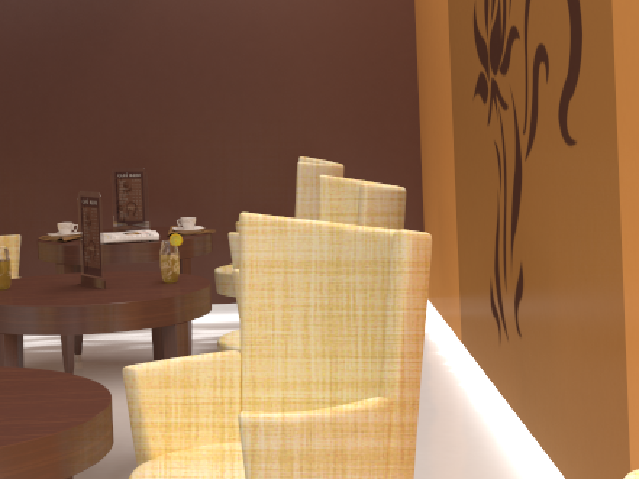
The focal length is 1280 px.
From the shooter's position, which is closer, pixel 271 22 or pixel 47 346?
pixel 47 346

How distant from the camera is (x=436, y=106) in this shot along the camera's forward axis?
6.96 metres

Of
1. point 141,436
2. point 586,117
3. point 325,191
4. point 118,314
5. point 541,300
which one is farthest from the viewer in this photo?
point 325,191

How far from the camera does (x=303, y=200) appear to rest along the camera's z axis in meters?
6.31

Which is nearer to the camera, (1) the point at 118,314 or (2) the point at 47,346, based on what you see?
(1) the point at 118,314

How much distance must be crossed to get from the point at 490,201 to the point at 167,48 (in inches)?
121

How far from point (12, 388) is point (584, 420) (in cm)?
175

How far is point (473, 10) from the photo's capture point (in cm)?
550

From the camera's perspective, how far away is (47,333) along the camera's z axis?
406cm

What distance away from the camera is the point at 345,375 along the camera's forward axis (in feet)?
10.3

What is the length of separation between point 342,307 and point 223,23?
4.87 metres

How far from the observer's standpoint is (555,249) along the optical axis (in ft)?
13.4

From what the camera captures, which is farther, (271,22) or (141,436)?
(271,22)

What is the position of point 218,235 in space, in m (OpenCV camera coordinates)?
(-0.62, -0.03, 7.87)

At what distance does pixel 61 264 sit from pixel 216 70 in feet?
7.10

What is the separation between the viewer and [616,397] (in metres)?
3.45

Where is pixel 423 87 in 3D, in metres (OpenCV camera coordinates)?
(0.60, -0.89, 7.55)

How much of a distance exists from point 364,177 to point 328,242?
473 centimetres

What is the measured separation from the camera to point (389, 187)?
4.35 meters

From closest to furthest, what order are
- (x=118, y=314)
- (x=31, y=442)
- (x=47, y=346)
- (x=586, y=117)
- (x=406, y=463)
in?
(x=31, y=442) < (x=406, y=463) < (x=586, y=117) < (x=118, y=314) < (x=47, y=346)

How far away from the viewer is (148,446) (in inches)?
121

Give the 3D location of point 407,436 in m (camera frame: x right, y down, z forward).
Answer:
(0.18, 0.41, 2.77)

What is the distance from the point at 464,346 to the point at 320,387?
326cm
